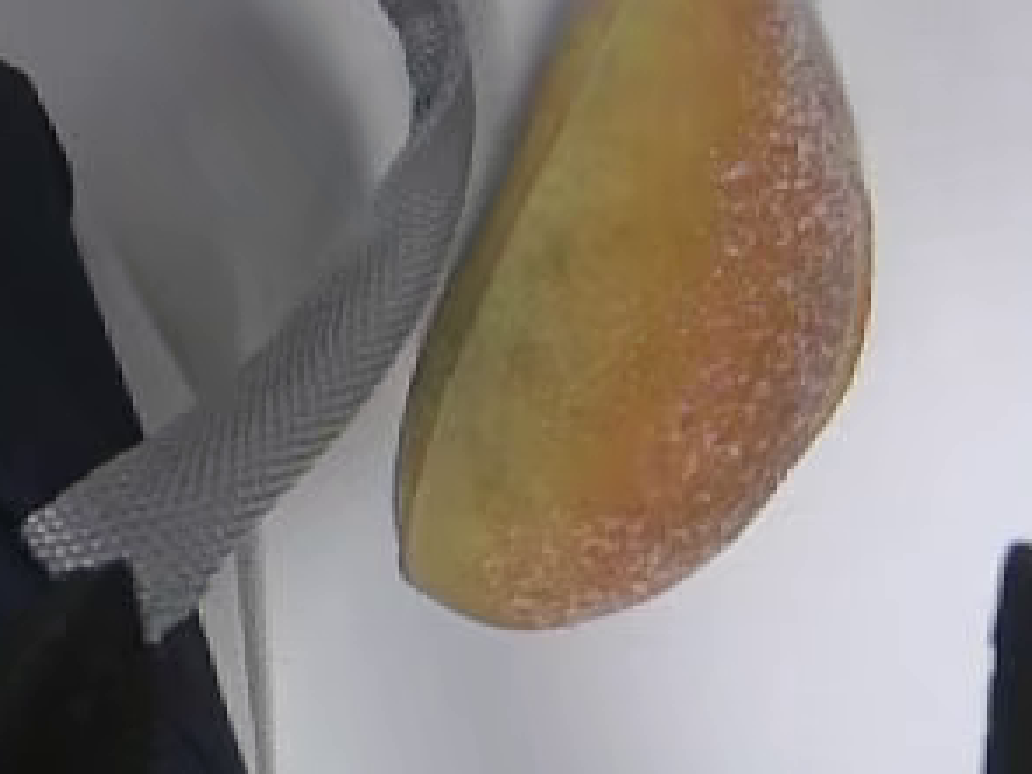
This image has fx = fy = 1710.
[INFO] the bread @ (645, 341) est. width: 2.5 inches
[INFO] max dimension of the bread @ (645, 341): 4.3 inches
